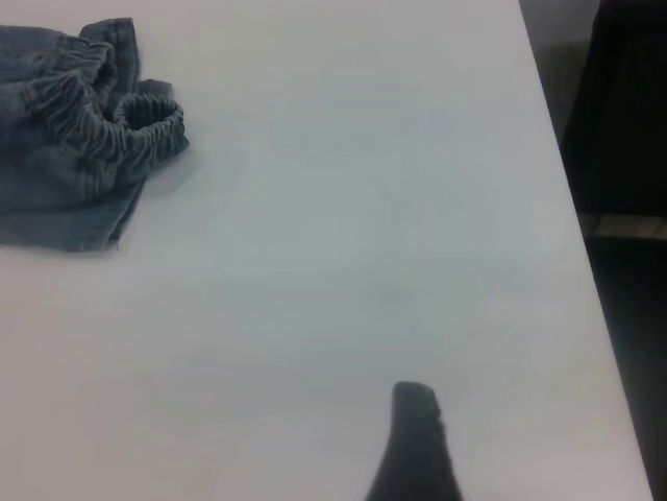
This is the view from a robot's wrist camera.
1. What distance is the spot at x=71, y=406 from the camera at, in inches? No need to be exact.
approximately 17 in
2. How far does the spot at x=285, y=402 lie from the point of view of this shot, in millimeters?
approximately 423 mm
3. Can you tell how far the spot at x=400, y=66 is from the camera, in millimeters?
approximately 610 mm
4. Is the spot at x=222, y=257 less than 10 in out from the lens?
no
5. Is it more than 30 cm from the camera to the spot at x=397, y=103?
yes
